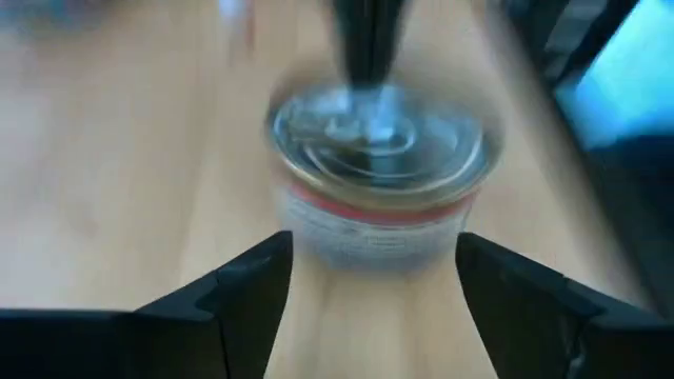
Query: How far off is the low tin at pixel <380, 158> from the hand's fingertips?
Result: Around 0.042 metres, I'd say.
